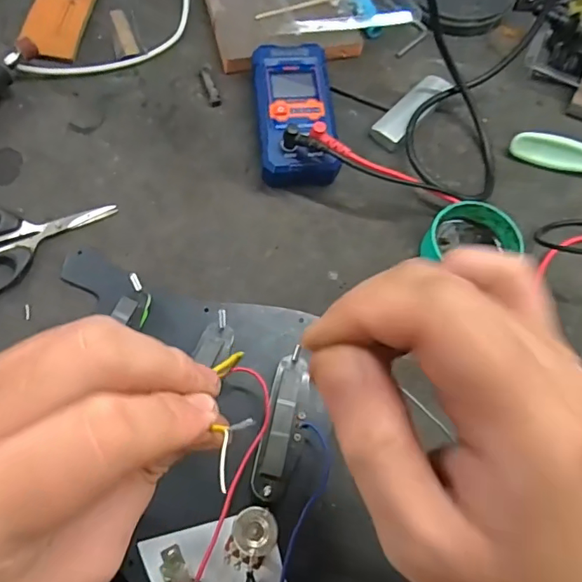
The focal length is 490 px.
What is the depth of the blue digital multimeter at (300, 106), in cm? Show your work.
Edges: (289, 46), (303, 185)
Real span ≈ 10.7 cm
Span in pixels = √((303 − 289)² + (185 − 46)²) = 140 px
Distance = focal length × real span / span in pixels = 490 × 10.7 / 140 = 37.5 cm
